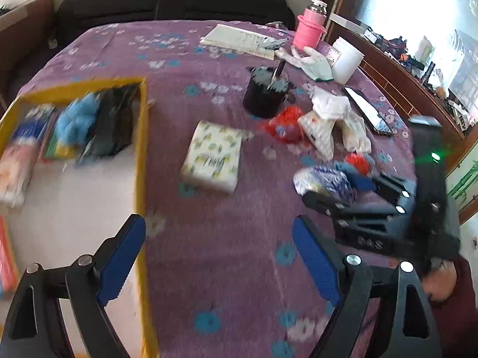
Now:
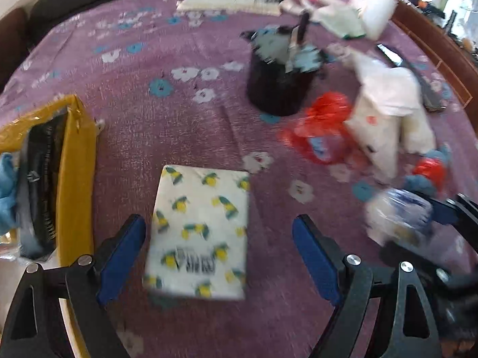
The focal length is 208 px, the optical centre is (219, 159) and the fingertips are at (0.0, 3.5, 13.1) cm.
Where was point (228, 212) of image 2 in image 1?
[232, 144]
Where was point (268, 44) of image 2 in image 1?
[260, 75]
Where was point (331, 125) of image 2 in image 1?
[290, 120]
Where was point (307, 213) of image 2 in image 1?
[272, 163]
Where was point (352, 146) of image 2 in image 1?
[303, 136]
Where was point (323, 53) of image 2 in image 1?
[291, 84]
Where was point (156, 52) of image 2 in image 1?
[188, 69]
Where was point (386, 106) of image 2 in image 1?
[324, 113]
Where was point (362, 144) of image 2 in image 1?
[308, 134]
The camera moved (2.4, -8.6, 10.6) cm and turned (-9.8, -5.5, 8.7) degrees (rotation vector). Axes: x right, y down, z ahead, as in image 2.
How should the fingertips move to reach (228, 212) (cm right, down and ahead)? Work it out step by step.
Same point in image 1: (232, 144)
Lens distortion: small
Corrected for the turn = (232, 144) rotated by (9.8, 5.5, -8.7) degrees = (248, 104)
Parallax in y = 104 - 212 = -108 px
Pixels from centre = 104 - 159 = -55 px
Depth = (focal length * move down - pixels from centre * move ahead) / parallax = (208 * (-8.6) - (-55) * 10.6) / (-108) = (-1788.8 - (-583)) / (-108) = -1205.8 / (-108) = 11.2 cm
Right of the camera = (x - centre x) * depth / focal length = (228 - 219) * 11.2 / 208 = 0.5 cm
Down from the camera = (y - centre y) * depth / focal length = (212 - 159) * 11.2 / 208 = 2.9 cm
From the fingertips = (right, down, depth) - fingertips = (0.5, 2.9, 11.2) - (0.0, 3.5, 13.1) = (0.5, -0.6, -1.9) cm
Between the fingers? yes
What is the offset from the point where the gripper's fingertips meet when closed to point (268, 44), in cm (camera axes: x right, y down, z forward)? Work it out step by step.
Same point in image 1: (260, 75)
Lens distortion: significant, but it mostly cancels in the depth
Corrected for the turn = (260, 75) rotated by (9.8, 5.5, -8.7) degrees = (268, 20)
Parallax in y = 20 - 44 = -24 px
Pixels from centre = 20 - 159 = -139 px
Depth = (focal length * move down - pixels from centre * move ahead) / parallax = (208 * (-8.6) - (-139) * 10.6) / (-24) = (-1788.8 - (-1473.4)) / (-24) = -315.4 / (-24) = 13.1 cm
Right of the camera ~ 3.5 cm
Down from the camera ~ -8.3 cm
From the fingertips = (right, down, depth) - fingertips = (3.5, -8.3, 13.1) - (0.0, 3.5, 13.1) = (3.5, -11.8, 0.0) cm
Between the fingers? no
